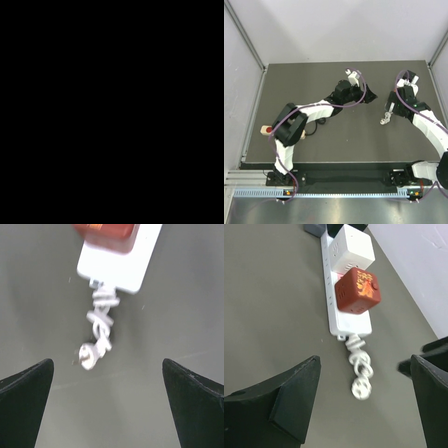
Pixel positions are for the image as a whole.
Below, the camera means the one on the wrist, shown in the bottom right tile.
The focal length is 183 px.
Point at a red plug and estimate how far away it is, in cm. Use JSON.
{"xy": [357, 291], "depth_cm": 27.8}
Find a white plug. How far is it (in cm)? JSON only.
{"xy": [354, 249], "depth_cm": 30.8}
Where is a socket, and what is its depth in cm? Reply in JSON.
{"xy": [349, 322], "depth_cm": 32.5}
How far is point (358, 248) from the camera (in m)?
0.315
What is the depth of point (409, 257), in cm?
54.6
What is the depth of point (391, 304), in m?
0.475
